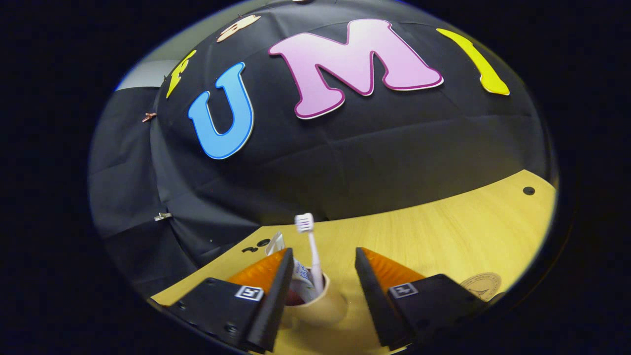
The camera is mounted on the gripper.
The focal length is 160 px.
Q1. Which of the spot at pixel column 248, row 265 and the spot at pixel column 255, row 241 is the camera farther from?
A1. The spot at pixel column 255, row 241 is further away.

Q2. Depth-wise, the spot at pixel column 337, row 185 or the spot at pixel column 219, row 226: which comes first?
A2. Closer: the spot at pixel column 337, row 185

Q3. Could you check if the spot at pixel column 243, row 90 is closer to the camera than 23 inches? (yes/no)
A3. Yes

